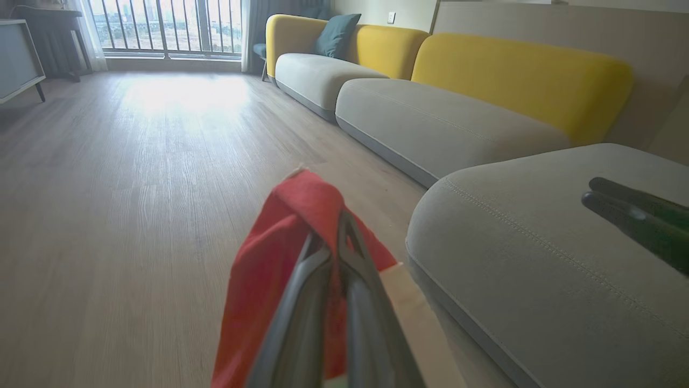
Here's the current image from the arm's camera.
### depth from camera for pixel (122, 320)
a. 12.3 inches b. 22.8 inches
b

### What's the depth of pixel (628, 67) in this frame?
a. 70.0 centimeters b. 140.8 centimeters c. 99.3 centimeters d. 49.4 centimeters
c

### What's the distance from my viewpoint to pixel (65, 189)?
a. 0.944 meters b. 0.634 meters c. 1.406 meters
a

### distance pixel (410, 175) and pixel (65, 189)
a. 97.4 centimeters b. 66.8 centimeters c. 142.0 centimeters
c

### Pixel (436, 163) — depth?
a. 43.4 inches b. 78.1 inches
a

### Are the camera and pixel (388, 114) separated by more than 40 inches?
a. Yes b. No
a

